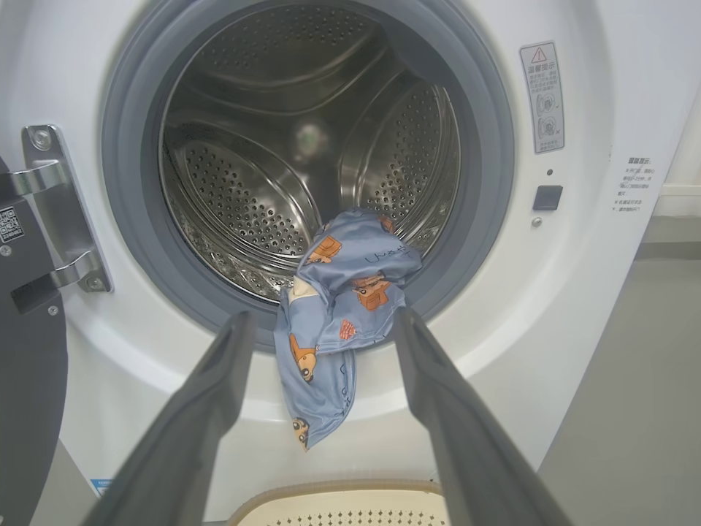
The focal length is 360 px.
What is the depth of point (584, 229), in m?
0.32
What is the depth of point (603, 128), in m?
0.28
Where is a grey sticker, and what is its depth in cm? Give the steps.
Position in the image: (539, 57)
Opposite edges: (537, 44), (552, 149)
Size in the image = sqrt((552 - 537)^2 + (149 - 44)^2) = 106 px
Actual size: about 8.1 cm
Distance = focal length * actual size / size in the image = 360 * 8.1 / 106 = 27.5 cm
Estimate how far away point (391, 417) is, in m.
0.41
